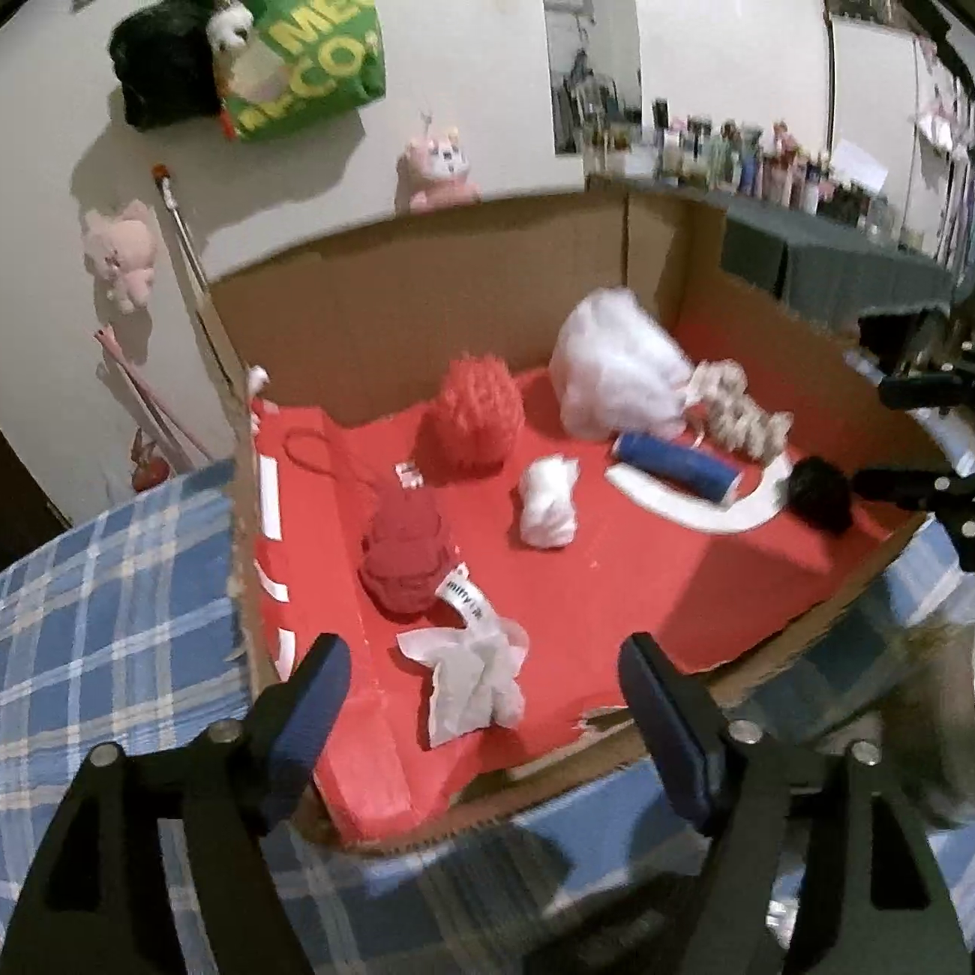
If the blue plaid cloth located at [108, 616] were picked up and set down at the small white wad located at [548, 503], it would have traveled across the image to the right.
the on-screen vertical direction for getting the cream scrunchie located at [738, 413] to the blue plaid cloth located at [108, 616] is down
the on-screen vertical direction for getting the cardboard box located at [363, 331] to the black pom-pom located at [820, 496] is down
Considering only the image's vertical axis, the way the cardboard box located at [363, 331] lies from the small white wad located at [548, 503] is up.
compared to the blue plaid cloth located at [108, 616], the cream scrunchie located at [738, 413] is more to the right in this shot.
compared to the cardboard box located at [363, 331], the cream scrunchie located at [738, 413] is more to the right in this shot.
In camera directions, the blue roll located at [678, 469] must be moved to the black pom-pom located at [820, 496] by 8 cm right, 1 cm down and 3 cm back.
